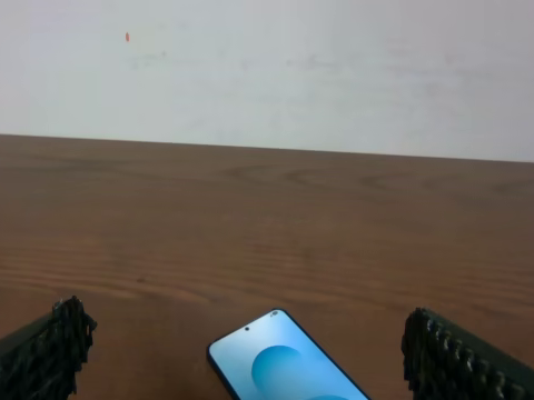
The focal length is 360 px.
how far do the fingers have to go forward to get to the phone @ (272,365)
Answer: Approximately 11cm.
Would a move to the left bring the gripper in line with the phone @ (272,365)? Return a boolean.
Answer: False
